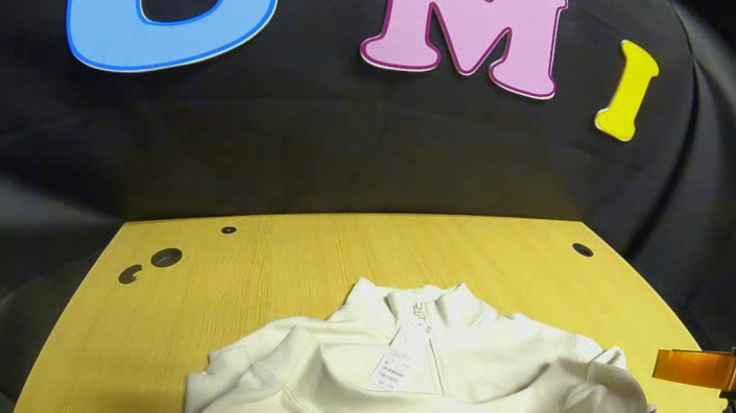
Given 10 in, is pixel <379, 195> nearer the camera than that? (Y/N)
N.
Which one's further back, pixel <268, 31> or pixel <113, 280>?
Pixel <113, 280>.
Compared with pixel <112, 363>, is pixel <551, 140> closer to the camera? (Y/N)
N.
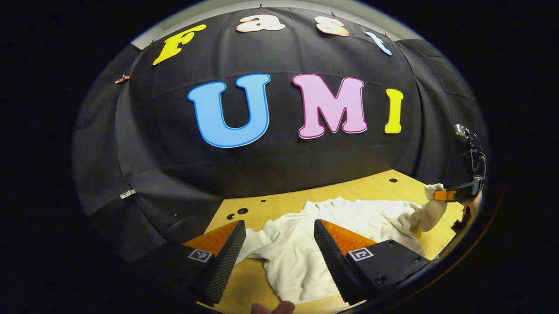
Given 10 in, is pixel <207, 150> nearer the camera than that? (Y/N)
N.
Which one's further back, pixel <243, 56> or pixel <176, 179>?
Pixel <176, 179>.
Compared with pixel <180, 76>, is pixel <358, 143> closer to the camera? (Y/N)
N.
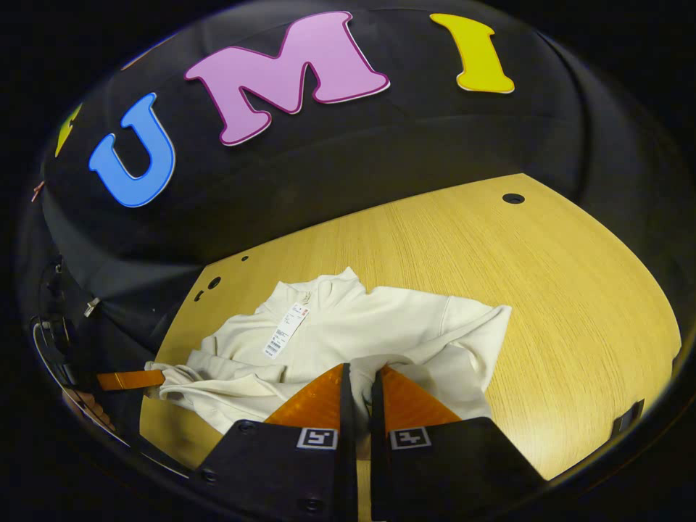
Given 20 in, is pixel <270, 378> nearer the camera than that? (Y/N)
Y.
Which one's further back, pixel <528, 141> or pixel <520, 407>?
Pixel <528, 141>.
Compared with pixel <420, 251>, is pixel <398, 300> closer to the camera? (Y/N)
Y.
